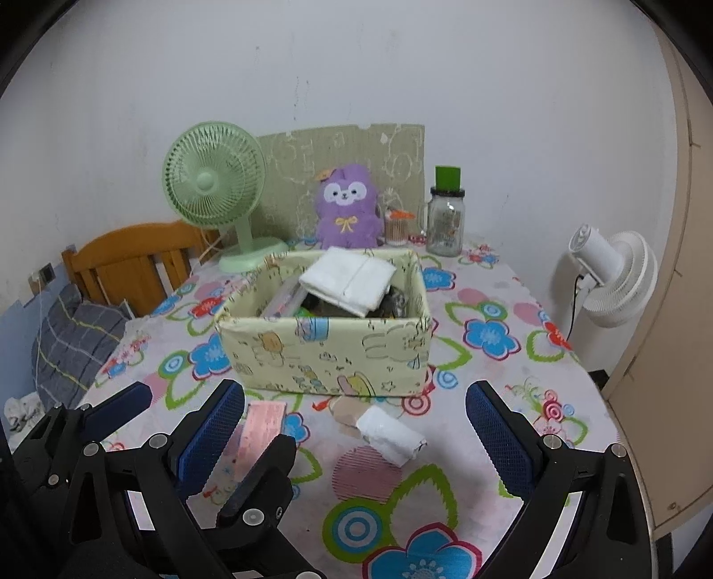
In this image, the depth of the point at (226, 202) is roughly 44 centimeters.
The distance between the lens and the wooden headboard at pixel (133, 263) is 72 centimeters.
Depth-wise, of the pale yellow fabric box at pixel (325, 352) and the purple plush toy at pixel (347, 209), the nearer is the pale yellow fabric box.
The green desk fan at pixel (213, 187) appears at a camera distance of 41 centimeters.
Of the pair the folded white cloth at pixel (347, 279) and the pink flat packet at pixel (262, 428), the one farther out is the folded white cloth.
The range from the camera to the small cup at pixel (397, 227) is 58 centimeters.
